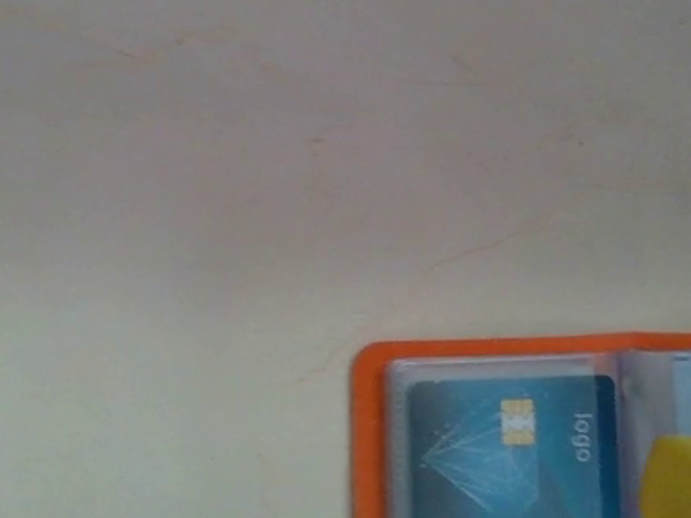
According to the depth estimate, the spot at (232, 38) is 162 millimeters from the camera.
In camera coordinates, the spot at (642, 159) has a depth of 188 millimeters.
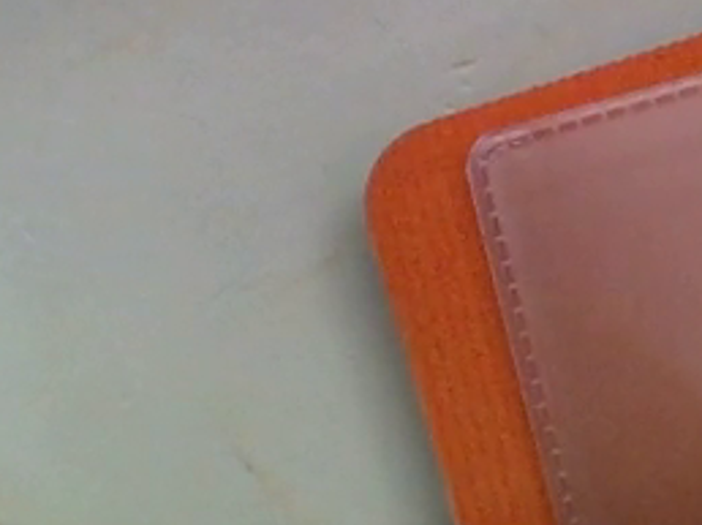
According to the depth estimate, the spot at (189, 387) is 101 millimeters from the camera.
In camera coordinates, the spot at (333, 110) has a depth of 100 millimeters.
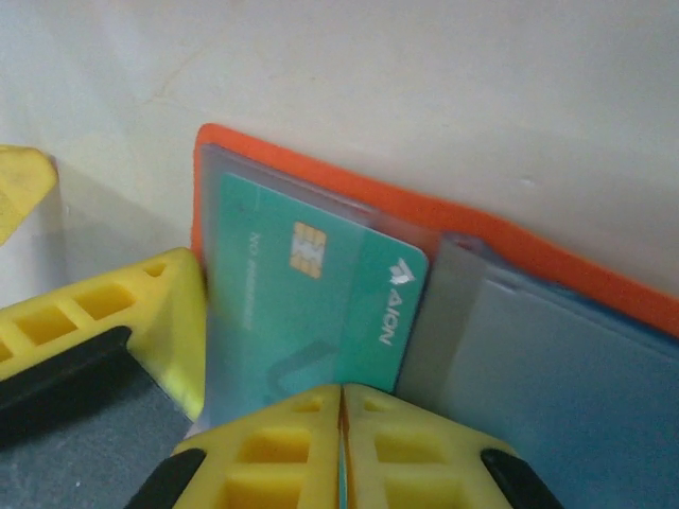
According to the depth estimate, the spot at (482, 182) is 72 millimeters from the camera.
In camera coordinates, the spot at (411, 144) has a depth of 78 millimeters.
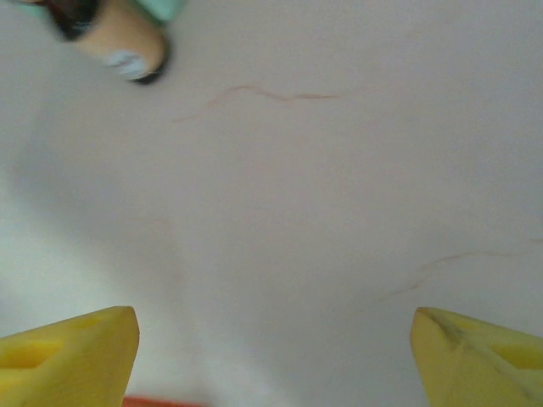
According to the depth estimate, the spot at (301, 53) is 200 millimeters from the camera.
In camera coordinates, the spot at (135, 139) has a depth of 252 millimeters.
